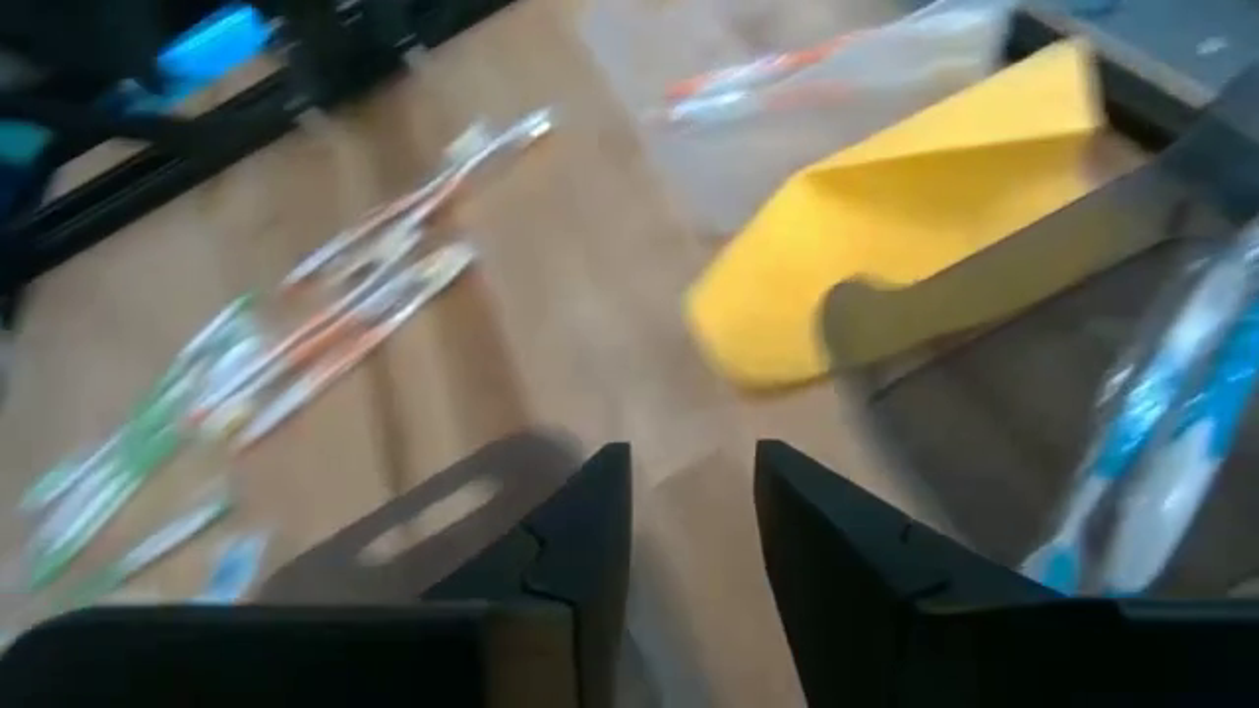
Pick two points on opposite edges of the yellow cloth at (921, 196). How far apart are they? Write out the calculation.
Real size ≈ 20.7 cm
Endpoints: (703, 347), (1090, 80)
Apparent size = √((1090 - 703)² + (347 - 80)²) = 470 px
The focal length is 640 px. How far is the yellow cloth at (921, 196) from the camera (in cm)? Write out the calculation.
Depth = focal length · real size / apparent size = 640 · 20.7 / 470 = 28.2 cm
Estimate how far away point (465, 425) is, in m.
0.341
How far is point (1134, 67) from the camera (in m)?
0.299
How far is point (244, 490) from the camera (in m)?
0.366
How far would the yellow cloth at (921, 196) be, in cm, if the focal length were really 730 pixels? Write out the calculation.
Depth = focal length · real size / apparent size = 730 · 20.7 / 470 = 32.2 cm
